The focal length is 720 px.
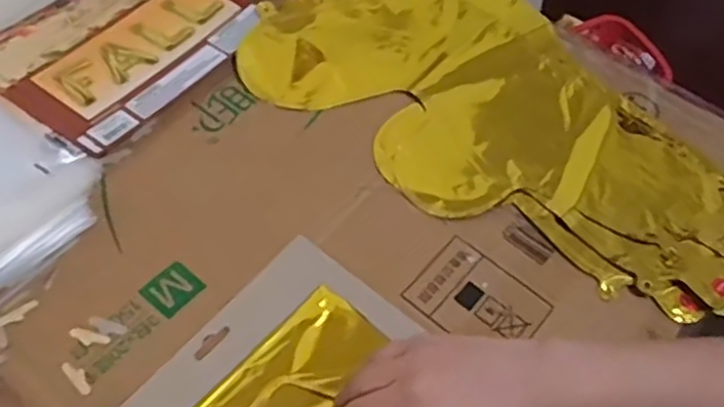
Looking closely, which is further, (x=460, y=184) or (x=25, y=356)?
(x=460, y=184)

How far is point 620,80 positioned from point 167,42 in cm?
40.9

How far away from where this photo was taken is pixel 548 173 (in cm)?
56.7

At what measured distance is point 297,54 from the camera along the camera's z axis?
2.099 feet

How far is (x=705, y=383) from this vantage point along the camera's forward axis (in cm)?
40.2

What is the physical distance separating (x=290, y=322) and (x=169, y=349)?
0.08 m

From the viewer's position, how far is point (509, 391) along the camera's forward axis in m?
0.41

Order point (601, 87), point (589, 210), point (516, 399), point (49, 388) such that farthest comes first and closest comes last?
point (601, 87), point (589, 210), point (49, 388), point (516, 399)

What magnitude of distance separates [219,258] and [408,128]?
7.16 inches

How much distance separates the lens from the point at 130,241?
544 mm

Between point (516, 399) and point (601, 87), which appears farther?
point (601, 87)

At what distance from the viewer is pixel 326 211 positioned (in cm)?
55.3

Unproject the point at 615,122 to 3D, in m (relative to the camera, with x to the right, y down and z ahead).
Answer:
(0.222, -0.071, 0.602)

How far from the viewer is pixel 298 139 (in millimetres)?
585

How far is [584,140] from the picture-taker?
0.58 metres

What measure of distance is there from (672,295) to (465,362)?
0.20m

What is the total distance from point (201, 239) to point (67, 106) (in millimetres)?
172

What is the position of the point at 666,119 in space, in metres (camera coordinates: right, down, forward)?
(0.268, -0.074, 0.601)

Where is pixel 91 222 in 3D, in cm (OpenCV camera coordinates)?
(-19.5, 1.3, 55.4)

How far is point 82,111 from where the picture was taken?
23.81 inches

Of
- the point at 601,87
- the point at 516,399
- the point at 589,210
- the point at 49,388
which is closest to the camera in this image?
the point at 516,399

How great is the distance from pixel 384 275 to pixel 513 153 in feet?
0.50

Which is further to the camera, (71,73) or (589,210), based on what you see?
(71,73)
